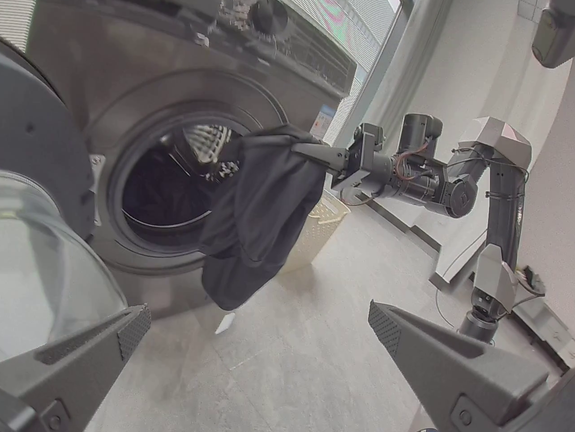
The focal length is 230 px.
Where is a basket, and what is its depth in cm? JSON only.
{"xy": [321, 224], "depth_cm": 92.5}
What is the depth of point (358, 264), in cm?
134.4
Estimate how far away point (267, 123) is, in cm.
43.9
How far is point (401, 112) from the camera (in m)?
1.987
